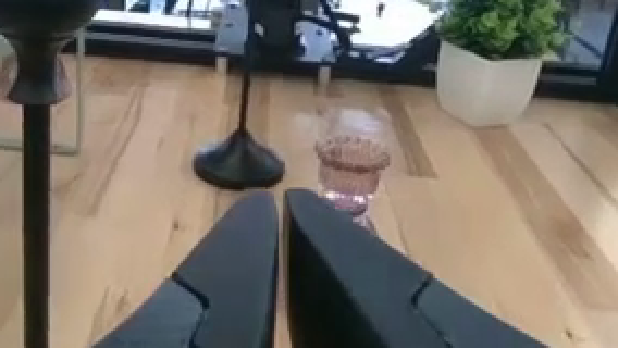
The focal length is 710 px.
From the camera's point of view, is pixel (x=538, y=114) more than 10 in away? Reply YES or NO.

YES

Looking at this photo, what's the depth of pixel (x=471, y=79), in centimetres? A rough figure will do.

67 cm

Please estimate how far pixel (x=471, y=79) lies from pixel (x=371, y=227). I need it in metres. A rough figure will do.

0.25 m

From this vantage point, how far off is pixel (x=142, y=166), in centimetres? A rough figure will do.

53 cm

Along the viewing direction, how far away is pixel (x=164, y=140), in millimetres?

576 mm

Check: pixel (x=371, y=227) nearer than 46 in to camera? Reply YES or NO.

YES

